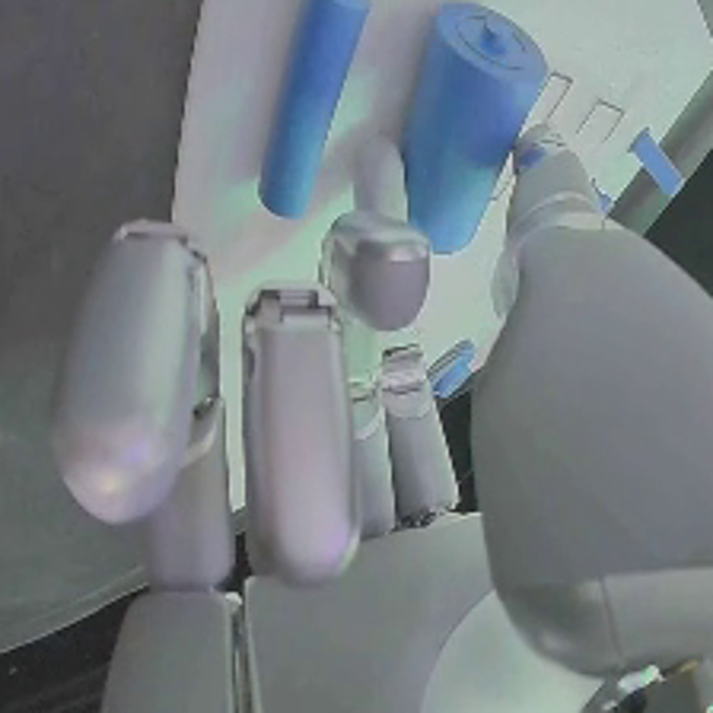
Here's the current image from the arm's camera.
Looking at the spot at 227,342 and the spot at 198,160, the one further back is the spot at 227,342.
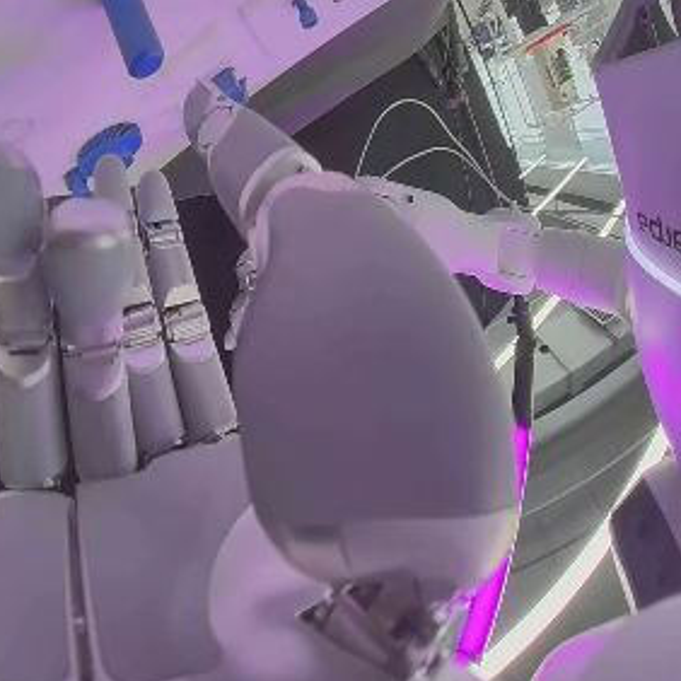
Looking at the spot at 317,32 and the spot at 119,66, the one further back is the spot at 317,32.
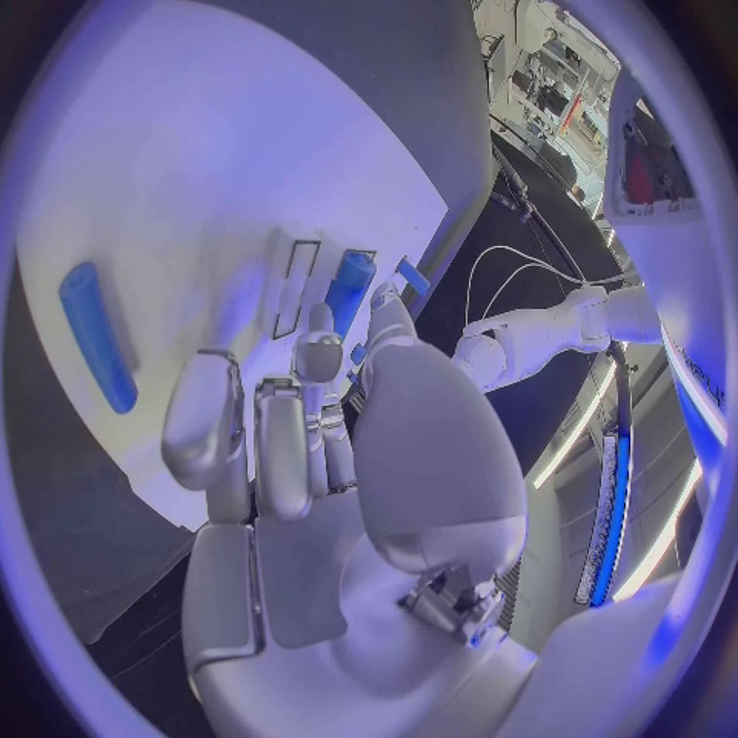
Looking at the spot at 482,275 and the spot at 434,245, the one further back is the spot at 482,275.
